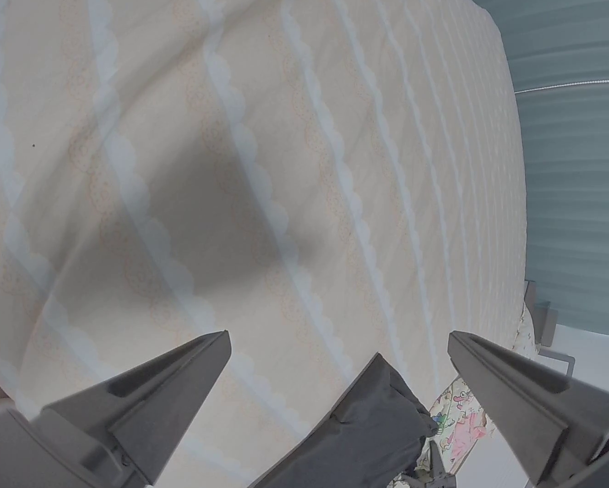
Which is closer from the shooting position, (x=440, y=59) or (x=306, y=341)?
(x=306, y=341)

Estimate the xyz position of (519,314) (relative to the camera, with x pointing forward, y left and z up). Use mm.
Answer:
(1010, -1212, -439)

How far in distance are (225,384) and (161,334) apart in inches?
2.50

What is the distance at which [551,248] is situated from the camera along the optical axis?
1.037 m

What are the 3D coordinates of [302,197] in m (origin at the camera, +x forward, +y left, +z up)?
(0.181, 0.002, 0.035)

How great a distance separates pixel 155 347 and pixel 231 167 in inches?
4.96

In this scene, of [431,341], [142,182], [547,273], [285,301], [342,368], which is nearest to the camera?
[142,182]

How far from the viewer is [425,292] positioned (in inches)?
12.09

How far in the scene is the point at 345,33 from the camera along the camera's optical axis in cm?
17.6

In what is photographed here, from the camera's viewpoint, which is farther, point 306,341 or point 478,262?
point 478,262

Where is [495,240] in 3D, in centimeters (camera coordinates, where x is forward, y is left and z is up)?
(49.9, -49.1, 0.1)

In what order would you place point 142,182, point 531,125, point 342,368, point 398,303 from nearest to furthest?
point 142,182
point 342,368
point 398,303
point 531,125

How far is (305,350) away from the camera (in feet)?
0.671

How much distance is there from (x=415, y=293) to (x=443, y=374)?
0.920 ft

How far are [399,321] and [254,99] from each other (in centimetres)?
28.7

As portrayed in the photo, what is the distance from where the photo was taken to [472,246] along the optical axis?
39.6cm

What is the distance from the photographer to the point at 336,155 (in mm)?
192

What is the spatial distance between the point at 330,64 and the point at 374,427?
407 millimetres

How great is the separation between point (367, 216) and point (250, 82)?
153 millimetres

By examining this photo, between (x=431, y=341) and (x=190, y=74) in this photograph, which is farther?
(x=431, y=341)

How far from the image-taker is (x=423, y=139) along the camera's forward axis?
26.1 cm

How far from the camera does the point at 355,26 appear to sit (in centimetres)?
18.1

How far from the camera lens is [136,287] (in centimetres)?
12.7
